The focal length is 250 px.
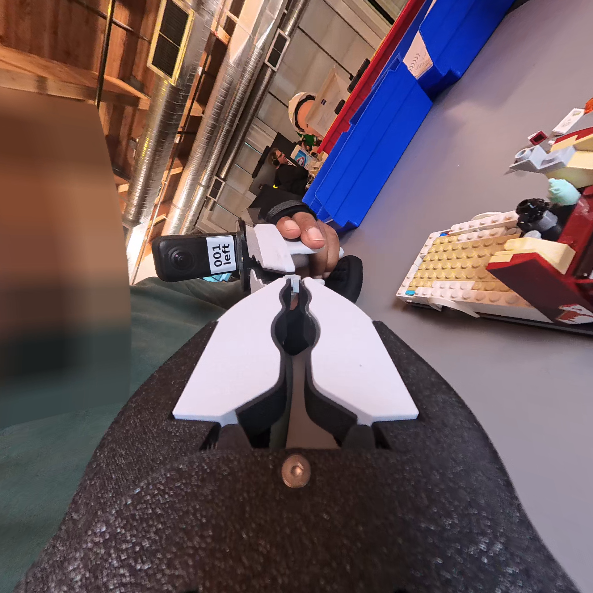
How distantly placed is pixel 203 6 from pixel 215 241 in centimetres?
389.4

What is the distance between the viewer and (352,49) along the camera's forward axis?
4948mm

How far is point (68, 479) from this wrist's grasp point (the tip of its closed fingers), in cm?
25.0

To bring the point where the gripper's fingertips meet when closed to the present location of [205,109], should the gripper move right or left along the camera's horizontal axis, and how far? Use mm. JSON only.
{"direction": "left", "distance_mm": 1719}

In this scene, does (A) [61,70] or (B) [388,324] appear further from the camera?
(A) [61,70]

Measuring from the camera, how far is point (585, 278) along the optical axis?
0.093 m

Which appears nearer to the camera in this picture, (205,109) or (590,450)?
(590,450)

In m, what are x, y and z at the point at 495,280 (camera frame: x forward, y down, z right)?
(0.141, -0.009, 0.113)

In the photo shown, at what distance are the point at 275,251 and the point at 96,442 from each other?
0.243 meters

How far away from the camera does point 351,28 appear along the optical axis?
478.0cm

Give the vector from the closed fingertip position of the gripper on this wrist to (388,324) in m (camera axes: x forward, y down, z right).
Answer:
(0.089, 0.035, 0.087)

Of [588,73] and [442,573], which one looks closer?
[442,573]

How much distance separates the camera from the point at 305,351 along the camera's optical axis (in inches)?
14.59

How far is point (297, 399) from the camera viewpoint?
0.312 metres

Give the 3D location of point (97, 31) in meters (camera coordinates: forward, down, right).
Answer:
(2.650, -2.828, -2.117)

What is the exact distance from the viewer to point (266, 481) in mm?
48

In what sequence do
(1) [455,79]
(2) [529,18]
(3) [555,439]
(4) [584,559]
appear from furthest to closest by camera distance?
1. (1) [455,79]
2. (2) [529,18]
3. (3) [555,439]
4. (4) [584,559]

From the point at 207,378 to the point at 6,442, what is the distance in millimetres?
272

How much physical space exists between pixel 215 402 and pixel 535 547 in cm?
6.9

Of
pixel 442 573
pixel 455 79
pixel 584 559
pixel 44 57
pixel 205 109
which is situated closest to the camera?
pixel 442 573

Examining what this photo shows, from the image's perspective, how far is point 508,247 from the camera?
101 mm

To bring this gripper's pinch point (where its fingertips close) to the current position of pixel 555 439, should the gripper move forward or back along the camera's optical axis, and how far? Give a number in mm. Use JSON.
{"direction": "back", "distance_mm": 43}

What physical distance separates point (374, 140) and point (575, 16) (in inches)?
9.49

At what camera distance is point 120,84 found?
10.121ft

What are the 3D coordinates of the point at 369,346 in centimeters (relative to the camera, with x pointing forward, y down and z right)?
(8.4, 1.7, 2.5)

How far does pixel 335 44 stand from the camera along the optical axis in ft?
16.307

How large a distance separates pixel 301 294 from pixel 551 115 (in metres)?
0.254
